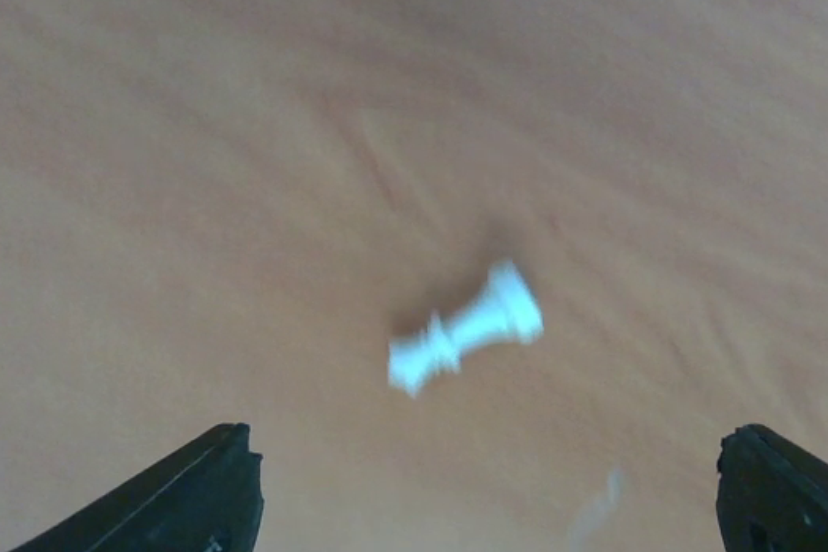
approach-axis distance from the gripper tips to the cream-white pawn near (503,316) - 2.9 inches
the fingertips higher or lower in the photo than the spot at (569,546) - higher
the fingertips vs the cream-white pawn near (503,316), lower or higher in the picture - lower
